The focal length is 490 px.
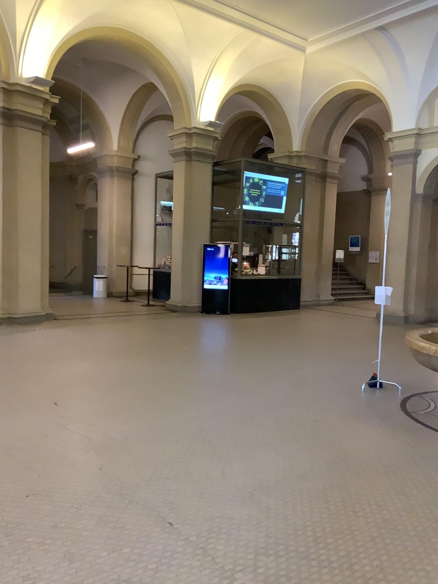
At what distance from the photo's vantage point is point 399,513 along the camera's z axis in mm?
3096

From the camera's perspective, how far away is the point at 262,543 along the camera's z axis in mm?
2713

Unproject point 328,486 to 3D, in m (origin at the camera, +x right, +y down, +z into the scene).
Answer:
(0.78, 1.41, 3.42)

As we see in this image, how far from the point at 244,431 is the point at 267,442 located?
30 centimetres

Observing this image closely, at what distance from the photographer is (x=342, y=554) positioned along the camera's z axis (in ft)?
8.67

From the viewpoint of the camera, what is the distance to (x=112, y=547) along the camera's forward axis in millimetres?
2625

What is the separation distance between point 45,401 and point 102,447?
130 cm

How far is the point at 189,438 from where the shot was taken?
4.18 m

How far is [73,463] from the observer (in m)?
3.61

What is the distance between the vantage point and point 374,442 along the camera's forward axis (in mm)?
4230

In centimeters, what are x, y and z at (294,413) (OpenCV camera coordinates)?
(77, 129, 492)

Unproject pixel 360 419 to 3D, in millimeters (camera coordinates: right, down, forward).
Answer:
(1399, 1318, 4777)

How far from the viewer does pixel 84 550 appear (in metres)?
2.60

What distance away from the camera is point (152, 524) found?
2.85 metres
